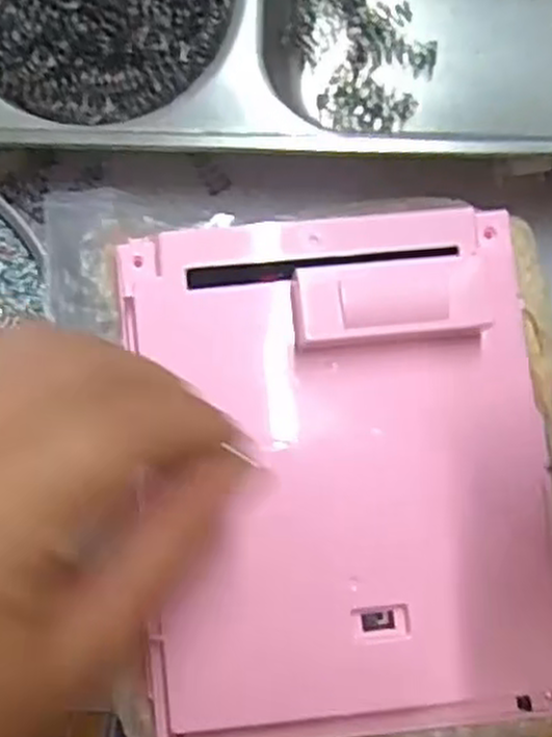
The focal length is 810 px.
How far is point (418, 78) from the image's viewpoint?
0.314 metres

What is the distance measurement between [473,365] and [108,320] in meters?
0.118

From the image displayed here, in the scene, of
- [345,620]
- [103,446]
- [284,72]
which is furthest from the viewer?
[284,72]

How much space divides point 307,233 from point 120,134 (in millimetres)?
76

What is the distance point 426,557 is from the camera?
24.4 centimetres

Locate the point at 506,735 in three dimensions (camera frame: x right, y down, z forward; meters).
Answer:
(0.074, 0.117, 0.258)

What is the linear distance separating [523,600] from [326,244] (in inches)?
4.92

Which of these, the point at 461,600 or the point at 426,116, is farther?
the point at 426,116

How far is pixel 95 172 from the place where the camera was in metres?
0.305

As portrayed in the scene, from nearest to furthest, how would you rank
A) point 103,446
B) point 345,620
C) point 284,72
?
point 103,446 → point 345,620 → point 284,72

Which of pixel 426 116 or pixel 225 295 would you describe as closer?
pixel 225 295

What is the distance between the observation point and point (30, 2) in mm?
280

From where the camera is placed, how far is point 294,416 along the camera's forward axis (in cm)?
24.6

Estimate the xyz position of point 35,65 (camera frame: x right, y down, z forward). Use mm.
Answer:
(-82, -103, 278)

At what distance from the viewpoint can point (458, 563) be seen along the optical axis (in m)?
0.244

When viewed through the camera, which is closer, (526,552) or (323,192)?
(526,552)

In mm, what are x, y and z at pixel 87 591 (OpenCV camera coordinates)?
(-41, 48, 172)

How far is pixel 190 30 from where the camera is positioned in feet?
0.927

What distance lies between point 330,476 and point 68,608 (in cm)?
9.9

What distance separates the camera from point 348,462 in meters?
0.246

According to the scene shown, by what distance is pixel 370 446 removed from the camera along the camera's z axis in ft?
0.809

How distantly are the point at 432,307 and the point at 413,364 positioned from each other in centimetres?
1.9

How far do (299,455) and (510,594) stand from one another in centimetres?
7.7
